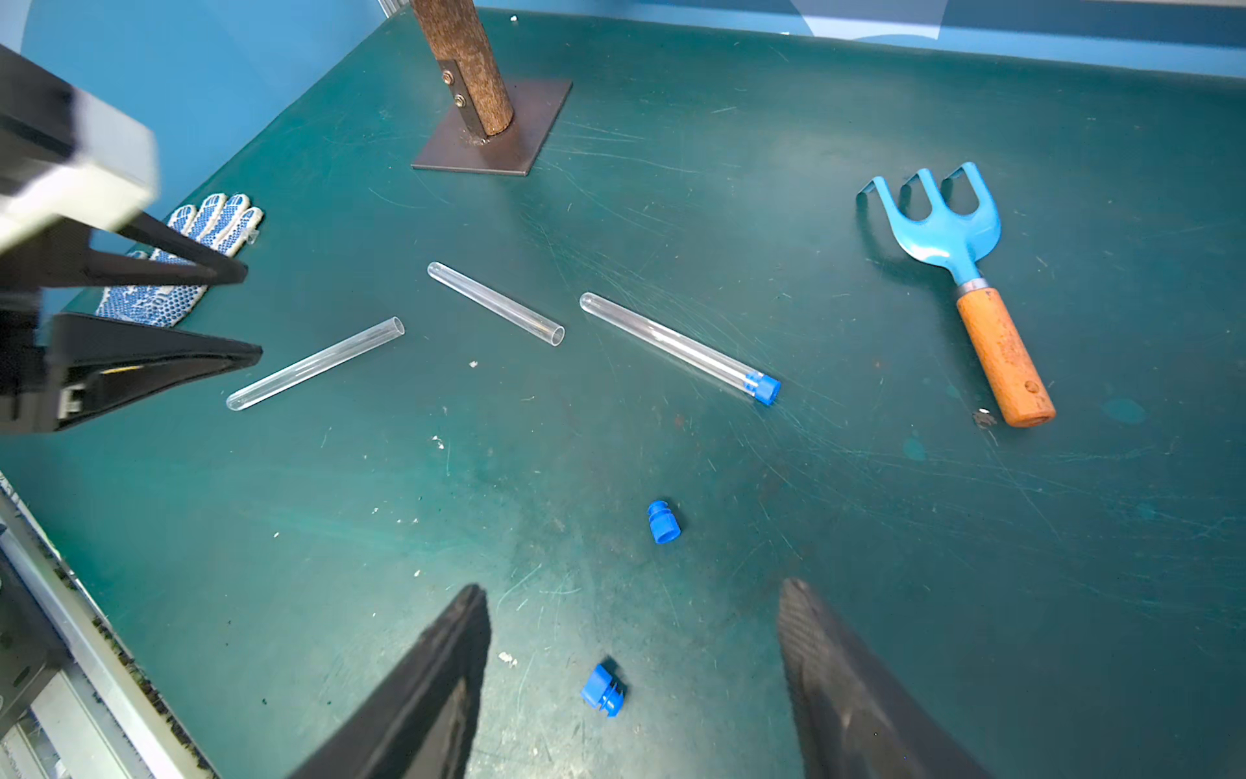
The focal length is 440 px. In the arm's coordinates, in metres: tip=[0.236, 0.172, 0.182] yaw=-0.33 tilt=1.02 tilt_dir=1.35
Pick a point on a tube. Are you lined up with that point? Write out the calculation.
Tube: at (474, 290)
Going straight down, the gripper lands at: (677, 636)
Offset right in the picture: about -0.164 m
Offset up in the picture: about 0.244 m
Picture right, in the arm's axes = (cos(yaw), sin(yaw)) = (cos(-0.33), sin(-0.33)) = (0.946, -0.324)
Picture up, in the arm's axes = (-sin(yaw), cos(yaw)) = (0.324, 0.946)
Move = offset right * picture right + offset up * picture up = -0.164 * (0.946, -0.324) + 0.244 * (0.324, 0.946) = (-0.076, 0.284) m
New position = tip + move = (0.236, 0.172) + (-0.076, 0.284) = (0.160, 0.456) m
Distance to move = sqrt((-0.076)^2 + 0.284^2) = 0.294 m
Lined up (within 0.02 m)? 0.294 >= 0.02, so no
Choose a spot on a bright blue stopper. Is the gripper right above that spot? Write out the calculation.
Bright blue stopper: at (664, 526)
Going straight down, the gripper lands at: (677, 636)
Offset right in the picture: about -0.004 m
Offset up in the picture: about 0.052 m
Picture right, in the arm's axes = (cos(yaw), sin(yaw)) = (cos(-0.33), sin(-0.33)) = (0.946, -0.324)
Picture up, in the arm's axes = (-sin(yaw), cos(yaw)) = (0.324, 0.946)
Move = offset right * picture right + offset up * picture up = -0.004 * (0.946, -0.324) + 0.052 * (0.324, 0.946) = (0.013, 0.050) m
New position = tip + move = (0.236, 0.172) + (0.013, 0.050) = (0.249, 0.222) m
Distance to move = sqrt(0.013^2 + 0.050^2) = 0.052 m
Lined up (within 0.02 m)? 0.052 >= 0.02, so no
